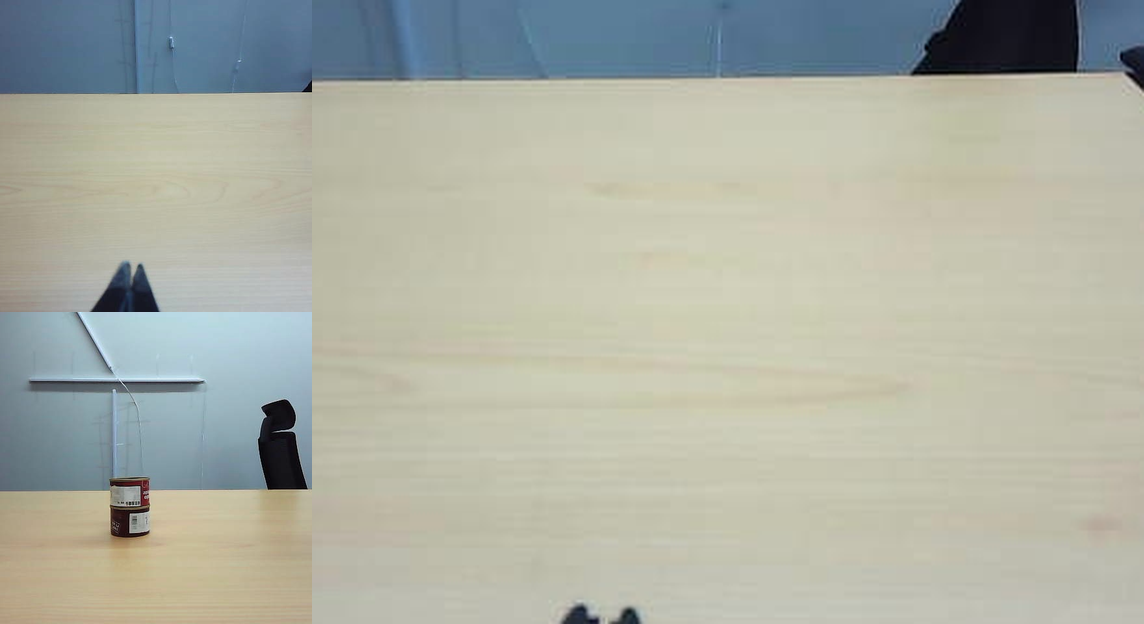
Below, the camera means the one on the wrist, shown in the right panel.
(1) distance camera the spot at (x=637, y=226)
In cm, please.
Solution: 51.7 cm from the camera.
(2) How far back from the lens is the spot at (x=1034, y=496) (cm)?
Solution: Estimated at 34.2 cm.
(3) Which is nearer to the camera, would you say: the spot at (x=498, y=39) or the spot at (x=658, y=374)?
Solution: Should be the spot at (x=658, y=374).
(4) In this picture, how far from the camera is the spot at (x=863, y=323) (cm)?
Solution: Estimated at 43.7 cm.
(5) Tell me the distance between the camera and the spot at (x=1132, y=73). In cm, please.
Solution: Estimated at 124.5 cm.
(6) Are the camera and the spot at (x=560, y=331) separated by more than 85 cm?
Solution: No.
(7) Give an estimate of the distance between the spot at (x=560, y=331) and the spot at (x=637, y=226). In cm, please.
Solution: It comes to 10.4 cm.
